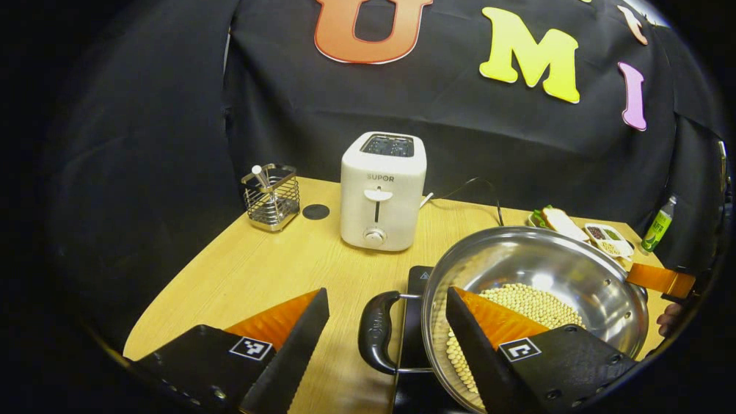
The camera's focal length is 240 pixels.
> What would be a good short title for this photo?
Robot gripper at a kitchen-style table
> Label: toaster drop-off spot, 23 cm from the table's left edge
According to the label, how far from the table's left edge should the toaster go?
The label says it should go 23 cm from the table's left edge.
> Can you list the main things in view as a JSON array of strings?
["white toaster", "metal pan with beans", "wire basket", "black round disc", "green bottle", "tray of food", "colorful letters", "gripper jaws"]
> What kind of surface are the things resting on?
They are on a light wood-toned table.
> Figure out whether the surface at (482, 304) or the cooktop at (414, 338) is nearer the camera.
The surface at (482, 304)
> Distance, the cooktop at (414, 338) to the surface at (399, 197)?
Around 189 mm
